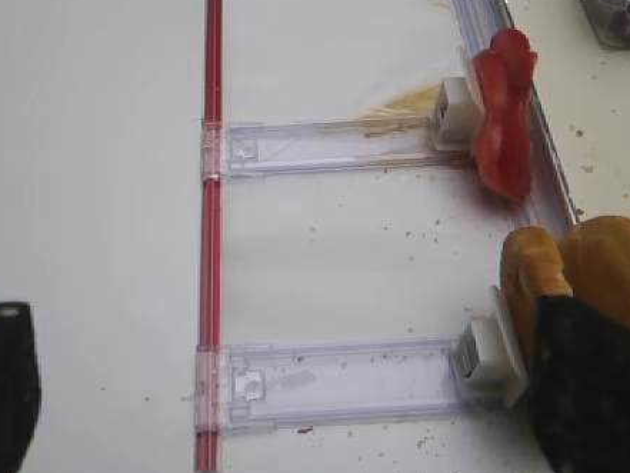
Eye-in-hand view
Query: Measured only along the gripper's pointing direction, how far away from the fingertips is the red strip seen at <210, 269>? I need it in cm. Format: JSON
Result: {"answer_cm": 22.2}
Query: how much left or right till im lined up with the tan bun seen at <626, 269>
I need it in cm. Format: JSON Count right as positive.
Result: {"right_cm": 13.1}
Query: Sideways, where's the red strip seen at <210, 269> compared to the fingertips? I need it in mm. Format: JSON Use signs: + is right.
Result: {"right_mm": -35}
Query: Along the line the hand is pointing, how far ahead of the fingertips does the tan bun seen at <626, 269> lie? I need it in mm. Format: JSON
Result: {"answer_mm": 133}
